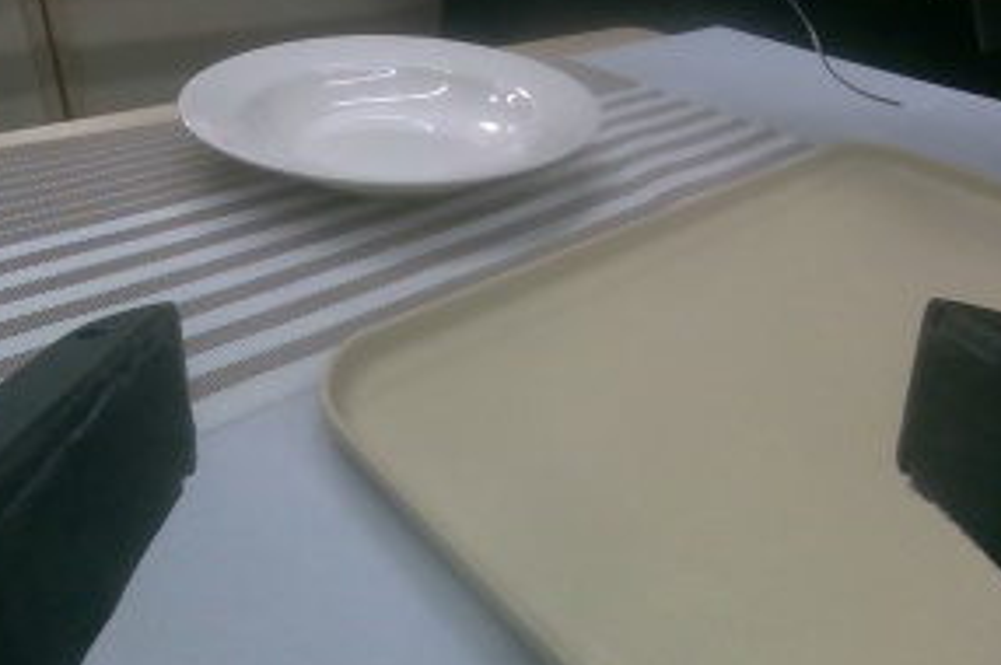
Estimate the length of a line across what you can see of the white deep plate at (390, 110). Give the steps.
Physical size: about 20.5 cm
Edges: (180, 115), (600, 115)
Size in the image = 600 - 180 = 420 px
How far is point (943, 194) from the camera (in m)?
0.407
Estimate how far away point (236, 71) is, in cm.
41.8
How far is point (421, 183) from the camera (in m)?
0.308
